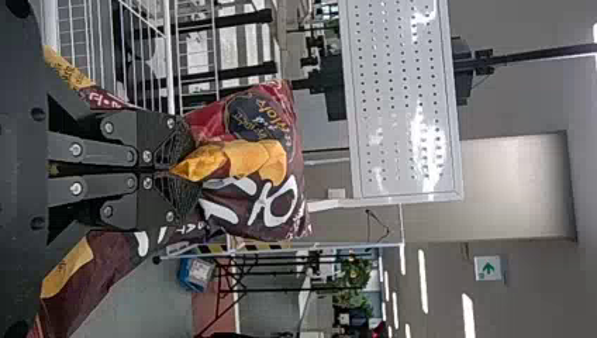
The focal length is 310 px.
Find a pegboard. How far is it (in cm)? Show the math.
Position in the image: (396, 49)
Edges: (346, 104), (454, 95)
Apparent span = √((454 − 346)² + (104 − 95)²) = 108 px
Actual span ≈ 19.4 cm
Depth = focal length × actual span / apparent span = 310 × 19.4 / 108 = 55.7 cm
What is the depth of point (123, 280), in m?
1.732
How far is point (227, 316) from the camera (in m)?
2.817
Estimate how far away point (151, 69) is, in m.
1.850
